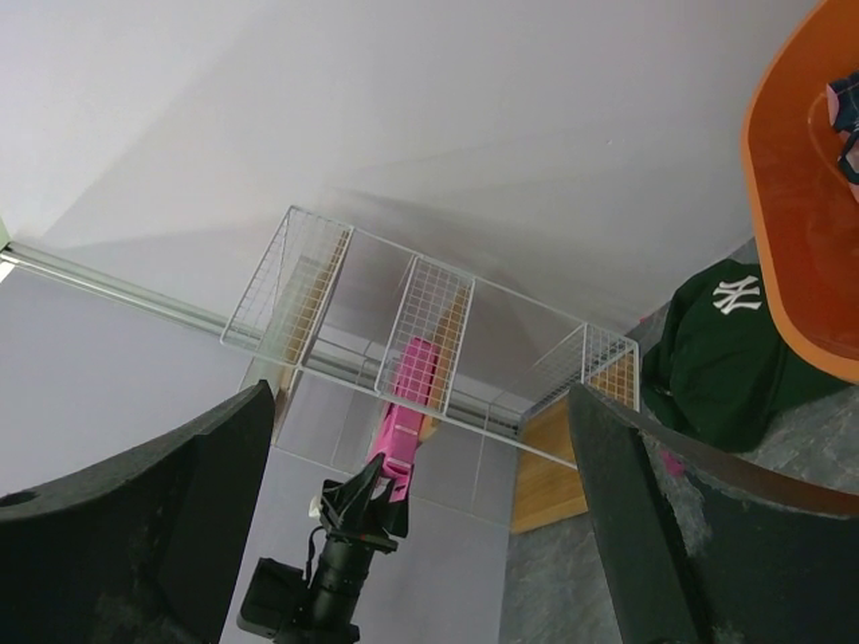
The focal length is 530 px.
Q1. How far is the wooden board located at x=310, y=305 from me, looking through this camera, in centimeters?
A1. about 60.6 centimeters

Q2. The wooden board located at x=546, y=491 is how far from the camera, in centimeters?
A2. about 76.2 centimeters

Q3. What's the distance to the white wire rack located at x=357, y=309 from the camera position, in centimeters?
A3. about 83.1 centimeters

